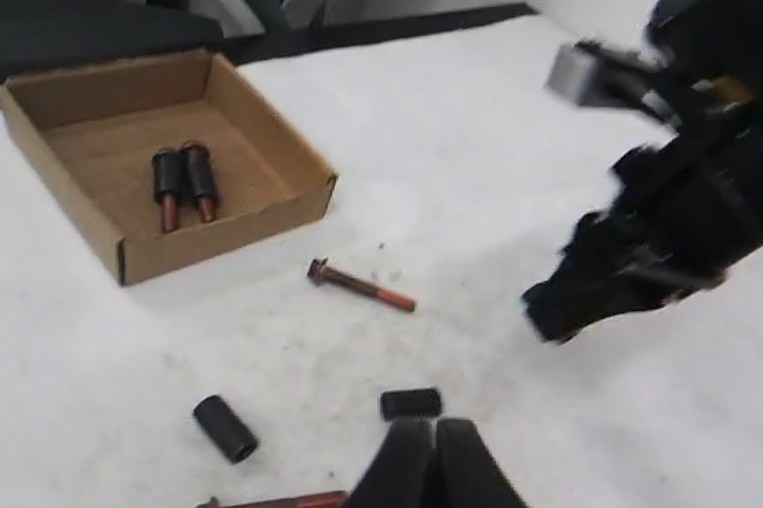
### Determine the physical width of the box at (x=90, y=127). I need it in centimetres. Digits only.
15.6

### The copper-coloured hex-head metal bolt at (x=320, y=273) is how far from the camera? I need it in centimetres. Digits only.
43.9

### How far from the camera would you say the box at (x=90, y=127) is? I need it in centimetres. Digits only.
47.8

